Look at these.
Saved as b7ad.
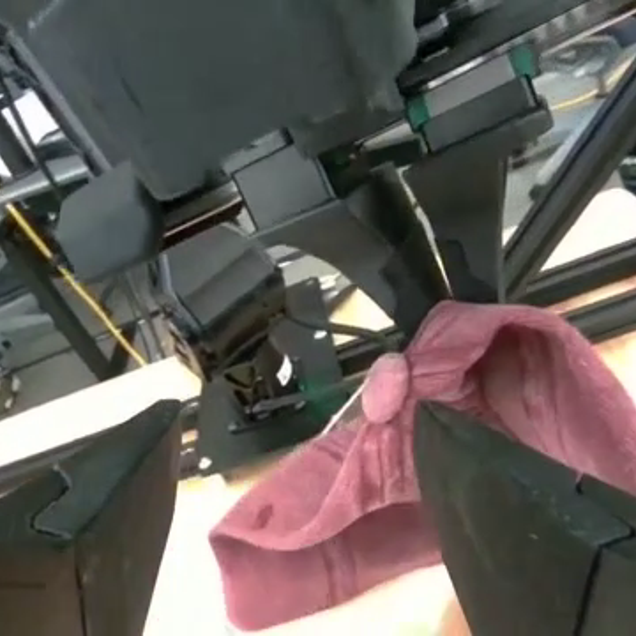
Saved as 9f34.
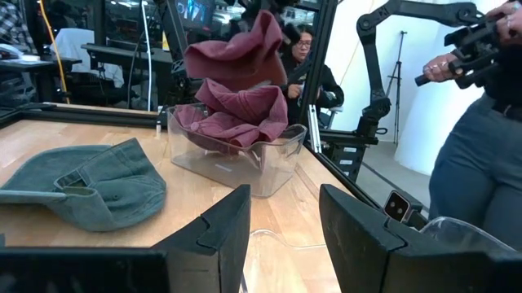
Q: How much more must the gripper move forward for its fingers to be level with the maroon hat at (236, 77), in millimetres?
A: 439 mm.
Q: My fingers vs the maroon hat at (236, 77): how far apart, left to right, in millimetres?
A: Left: 65 mm.
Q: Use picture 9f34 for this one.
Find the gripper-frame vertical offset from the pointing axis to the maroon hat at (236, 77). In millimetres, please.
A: Up: 11 mm.
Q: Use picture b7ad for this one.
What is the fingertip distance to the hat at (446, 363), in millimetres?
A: 56 mm.
